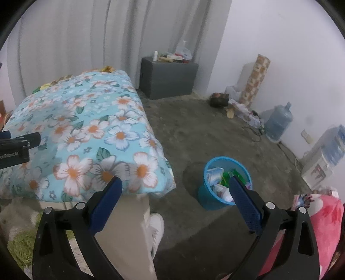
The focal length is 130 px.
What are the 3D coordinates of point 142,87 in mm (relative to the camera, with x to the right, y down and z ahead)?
(-375, -629, 1384)

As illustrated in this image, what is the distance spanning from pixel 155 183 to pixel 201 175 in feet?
2.103

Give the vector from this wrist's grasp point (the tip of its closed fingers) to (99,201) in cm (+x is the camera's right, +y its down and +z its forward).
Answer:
(-5.0, 0.1, -6.0)

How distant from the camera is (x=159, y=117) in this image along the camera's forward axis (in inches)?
44.51

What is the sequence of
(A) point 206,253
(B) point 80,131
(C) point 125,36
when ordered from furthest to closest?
(C) point 125,36 → (A) point 206,253 → (B) point 80,131

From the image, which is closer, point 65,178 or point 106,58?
point 65,178

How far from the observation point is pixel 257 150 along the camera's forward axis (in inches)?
42.68

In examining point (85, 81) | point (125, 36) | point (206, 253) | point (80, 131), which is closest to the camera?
point (80, 131)

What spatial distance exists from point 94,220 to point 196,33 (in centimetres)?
190.7

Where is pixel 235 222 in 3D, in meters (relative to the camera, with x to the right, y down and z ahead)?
(0.335, 0.447, 0.605)

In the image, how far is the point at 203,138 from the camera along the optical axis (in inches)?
41.52

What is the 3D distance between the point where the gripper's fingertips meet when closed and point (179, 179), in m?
0.645

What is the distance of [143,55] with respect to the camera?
1216 mm

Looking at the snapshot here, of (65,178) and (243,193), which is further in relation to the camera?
(65,178)

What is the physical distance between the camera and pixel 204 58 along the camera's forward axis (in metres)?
1.355

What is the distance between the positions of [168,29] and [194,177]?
1533 millimetres

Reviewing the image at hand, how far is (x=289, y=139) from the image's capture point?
46.77 inches

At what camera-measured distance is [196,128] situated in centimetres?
113.0

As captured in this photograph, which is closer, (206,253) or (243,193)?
(243,193)

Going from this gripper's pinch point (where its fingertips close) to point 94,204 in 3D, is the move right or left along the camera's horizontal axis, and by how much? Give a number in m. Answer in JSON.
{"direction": "left", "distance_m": 0.053}

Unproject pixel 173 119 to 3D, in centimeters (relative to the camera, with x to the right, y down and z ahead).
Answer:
(-2.3, -20.6, 115.3)

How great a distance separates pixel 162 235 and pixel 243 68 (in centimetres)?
205.7

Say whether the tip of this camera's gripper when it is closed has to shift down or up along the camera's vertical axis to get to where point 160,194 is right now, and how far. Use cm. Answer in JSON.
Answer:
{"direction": "down", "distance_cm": 5.6}

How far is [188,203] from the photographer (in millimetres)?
657

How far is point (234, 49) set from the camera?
3.932 ft

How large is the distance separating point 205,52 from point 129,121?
1543mm

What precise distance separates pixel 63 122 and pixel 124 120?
0.520 feet
